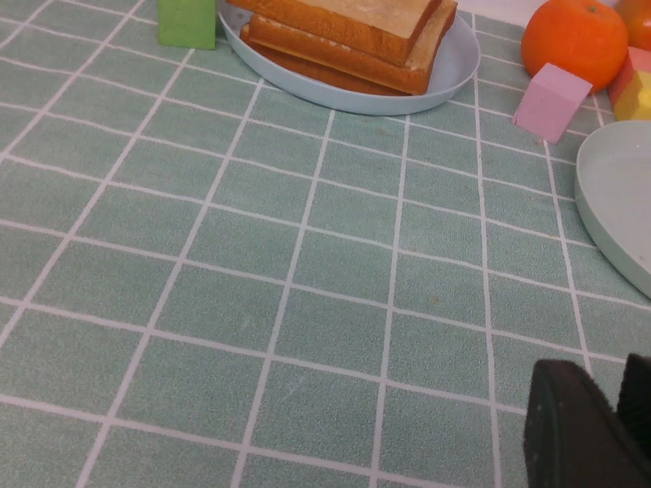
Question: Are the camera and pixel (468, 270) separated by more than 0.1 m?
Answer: yes

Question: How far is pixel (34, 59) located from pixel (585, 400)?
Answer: around 36.7 cm

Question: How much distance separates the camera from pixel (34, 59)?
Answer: around 36.7 cm

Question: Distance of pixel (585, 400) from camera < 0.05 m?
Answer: no

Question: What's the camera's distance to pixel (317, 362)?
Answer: around 25.6 cm

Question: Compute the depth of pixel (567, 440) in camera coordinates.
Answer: around 8.7 cm

